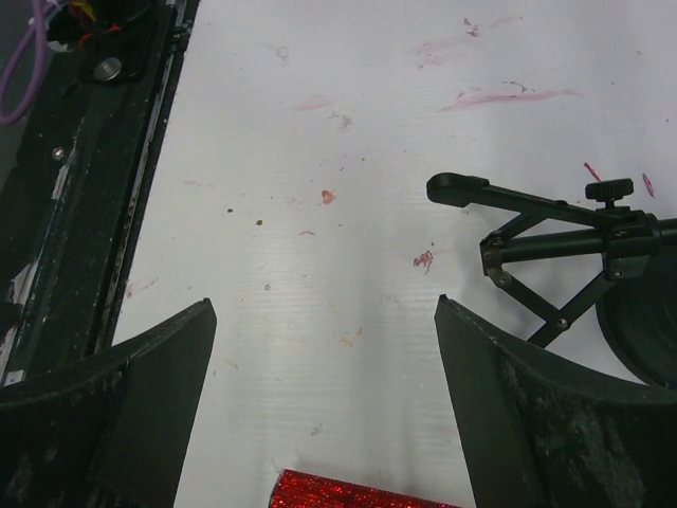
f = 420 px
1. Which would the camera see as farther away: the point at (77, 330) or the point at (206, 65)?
point at (206, 65)
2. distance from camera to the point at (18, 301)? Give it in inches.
13.1
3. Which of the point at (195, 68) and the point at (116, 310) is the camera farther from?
point at (195, 68)
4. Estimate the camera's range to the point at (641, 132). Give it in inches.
12.5
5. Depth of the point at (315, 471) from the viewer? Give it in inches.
10.2
